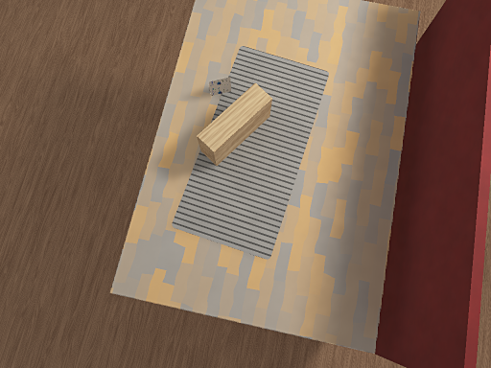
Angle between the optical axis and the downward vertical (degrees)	15
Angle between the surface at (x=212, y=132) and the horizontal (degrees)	0
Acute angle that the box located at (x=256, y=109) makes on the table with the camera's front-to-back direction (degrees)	44
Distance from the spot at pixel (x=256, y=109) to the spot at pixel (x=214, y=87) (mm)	166
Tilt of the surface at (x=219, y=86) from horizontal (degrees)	90
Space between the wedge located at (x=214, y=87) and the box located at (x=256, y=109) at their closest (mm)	71
